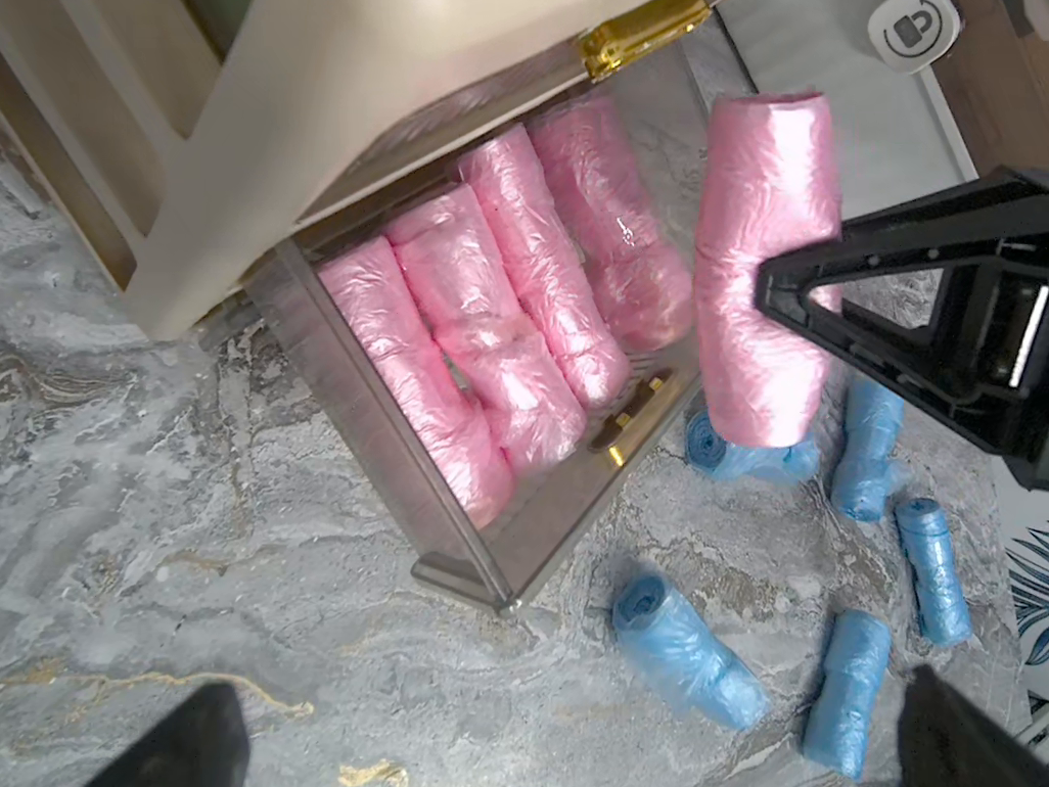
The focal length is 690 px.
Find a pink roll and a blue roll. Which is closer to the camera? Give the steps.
Pink roll: pixel (773, 159), depth ≈ 20.8 cm
Blue roll: pixel (698, 676), depth ≈ 38.6 cm
Depths: 20.8 < 38.6
Closer: pink roll
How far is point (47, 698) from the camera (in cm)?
24.5
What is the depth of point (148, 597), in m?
0.27
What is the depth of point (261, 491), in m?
0.30
